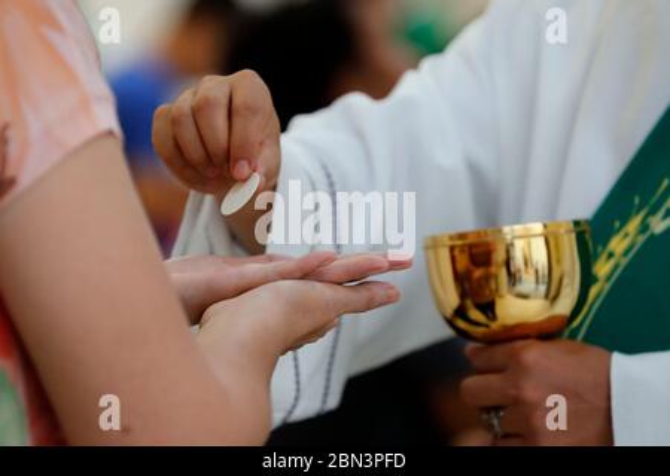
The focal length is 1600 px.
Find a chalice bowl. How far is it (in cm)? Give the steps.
Pixel: (511, 283)
Edges: (438, 308), (590, 253)
Apparent size = √((590 - 438)² + (308 - 253)²) = 162 px
Real size ≈ 11.7 cm
Depth = focal length · real size / apparent size = 1600 · 11.7 / 162 = 115.6 cm
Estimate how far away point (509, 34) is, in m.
1.453
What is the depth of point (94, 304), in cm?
81.0
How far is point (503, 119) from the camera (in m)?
1.443
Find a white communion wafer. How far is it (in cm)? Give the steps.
Pixel: (240, 195)
Edges: (222, 213), (259, 176)
Apparent size = √((259 - 222)² + (213 - 176)²) = 52 px
Real size ≈ 3.5 cm
Depth = focal length · real size / apparent size = 1600 · 3.5 / 52 = 107.7 cm
